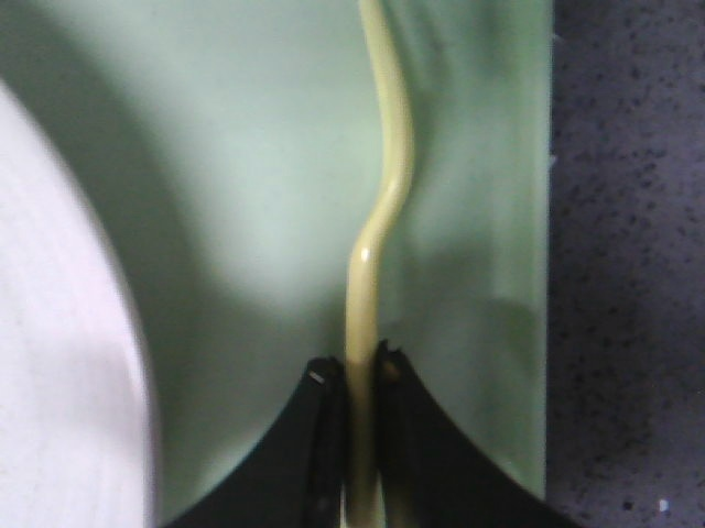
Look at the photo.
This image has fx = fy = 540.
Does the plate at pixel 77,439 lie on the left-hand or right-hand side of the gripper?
Left
